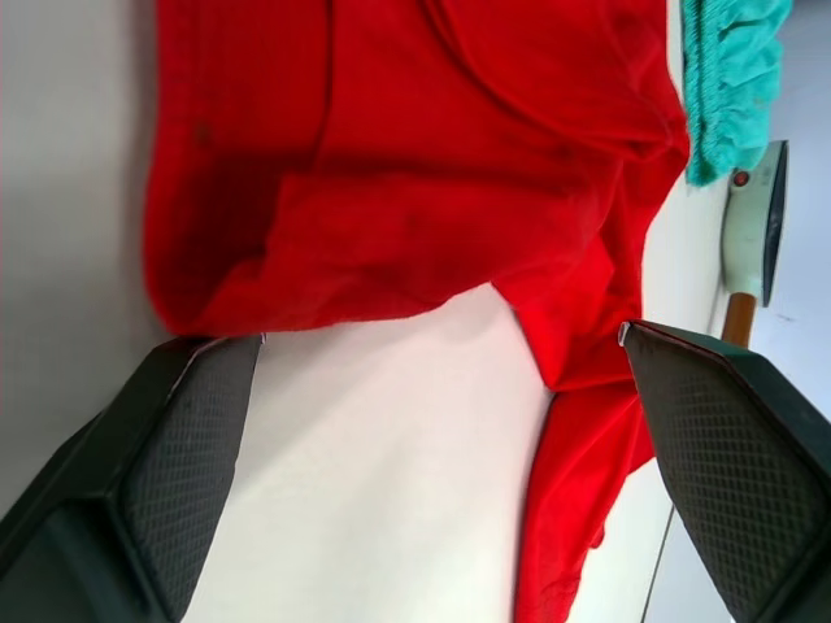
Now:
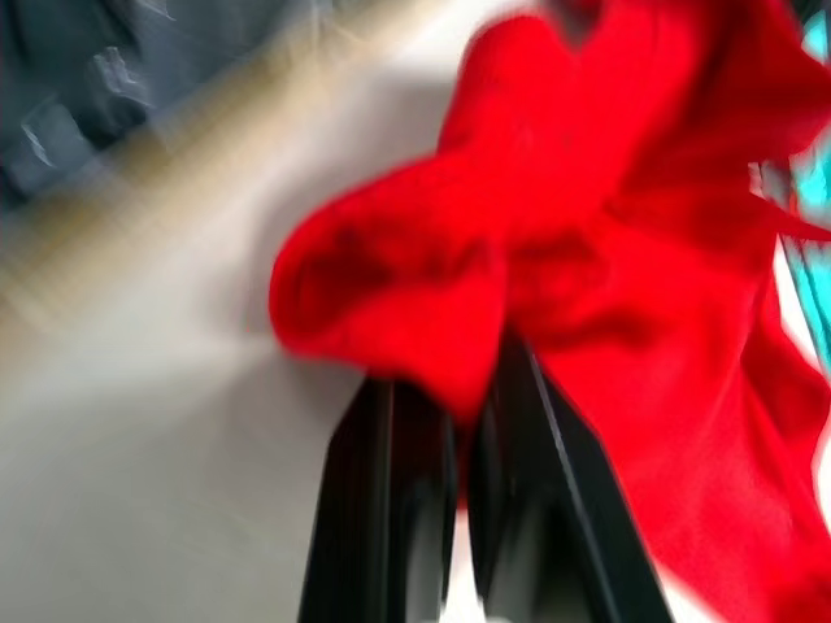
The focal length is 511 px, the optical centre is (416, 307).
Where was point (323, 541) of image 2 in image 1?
on the gripper
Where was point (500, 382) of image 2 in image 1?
moved
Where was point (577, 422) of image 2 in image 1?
on the gripper
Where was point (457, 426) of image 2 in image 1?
on the gripper
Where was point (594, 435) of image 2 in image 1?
on the gripper
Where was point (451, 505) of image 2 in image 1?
on the gripper
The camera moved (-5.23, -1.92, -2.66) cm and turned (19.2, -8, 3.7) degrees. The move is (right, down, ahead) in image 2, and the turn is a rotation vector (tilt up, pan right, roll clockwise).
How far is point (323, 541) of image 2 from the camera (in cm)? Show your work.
In image 1: it moves with the camera, so can't triangulate
Depth ≈ 5.8 cm
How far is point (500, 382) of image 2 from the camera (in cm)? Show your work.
In image 1: it moved, so can't triangulate
Depth ≈ 6.6 cm
